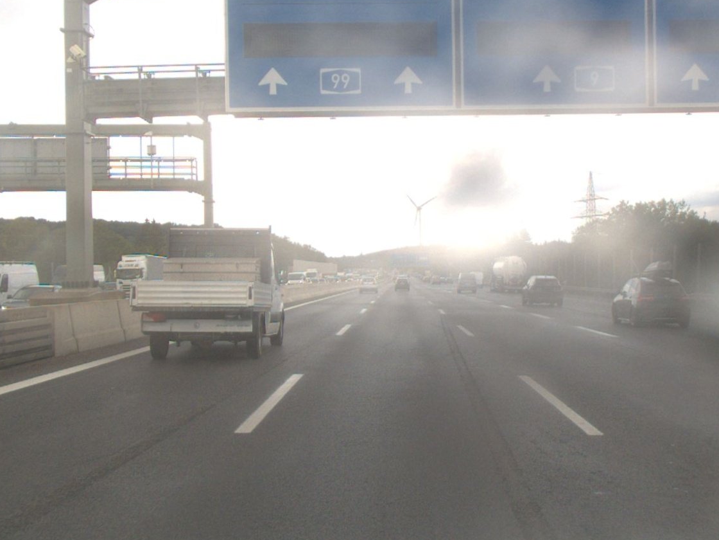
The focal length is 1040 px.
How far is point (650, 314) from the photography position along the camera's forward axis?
3049cm

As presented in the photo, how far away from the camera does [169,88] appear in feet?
94.2

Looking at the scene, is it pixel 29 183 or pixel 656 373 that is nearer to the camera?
pixel 656 373

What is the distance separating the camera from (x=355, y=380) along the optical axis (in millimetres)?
15636

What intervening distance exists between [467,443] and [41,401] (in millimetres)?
6030

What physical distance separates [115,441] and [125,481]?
6.46ft

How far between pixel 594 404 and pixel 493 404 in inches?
48.4

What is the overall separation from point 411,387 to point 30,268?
39456 mm

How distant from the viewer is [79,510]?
22.8 ft

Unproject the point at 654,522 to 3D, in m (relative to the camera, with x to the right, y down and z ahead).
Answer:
(1.85, 1.52, 6.42)

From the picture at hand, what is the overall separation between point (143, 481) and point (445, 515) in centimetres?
250

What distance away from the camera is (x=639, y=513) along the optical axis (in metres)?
6.76

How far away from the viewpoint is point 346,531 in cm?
642

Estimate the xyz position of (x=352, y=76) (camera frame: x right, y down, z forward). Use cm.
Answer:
(-19, -478, 2698)

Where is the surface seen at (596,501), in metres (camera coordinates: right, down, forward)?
(1.66, 1.54, 7.19)

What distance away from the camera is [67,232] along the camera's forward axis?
94.7ft

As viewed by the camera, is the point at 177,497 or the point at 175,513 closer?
the point at 175,513

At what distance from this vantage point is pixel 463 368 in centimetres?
1764

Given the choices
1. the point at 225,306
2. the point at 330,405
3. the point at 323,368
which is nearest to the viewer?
the point at 330,405

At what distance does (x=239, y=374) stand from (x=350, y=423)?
578 centimetres

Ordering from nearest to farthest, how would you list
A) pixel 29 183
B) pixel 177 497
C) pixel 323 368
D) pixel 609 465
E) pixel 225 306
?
pixel 177 497 < pixel 609 465 < pixel 225 306 < pixel 323 368 < pixel 29 183

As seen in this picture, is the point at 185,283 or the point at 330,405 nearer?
the point at 330,405

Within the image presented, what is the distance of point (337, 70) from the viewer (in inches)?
1062
